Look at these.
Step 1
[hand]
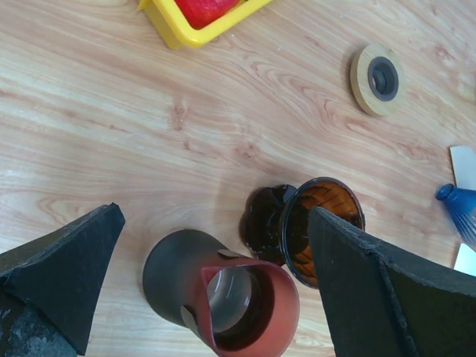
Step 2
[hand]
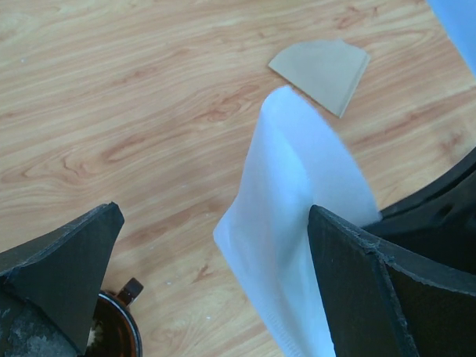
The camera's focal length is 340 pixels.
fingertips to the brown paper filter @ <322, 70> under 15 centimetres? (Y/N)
N
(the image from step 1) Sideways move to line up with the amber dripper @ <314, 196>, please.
10.5 centimetres right
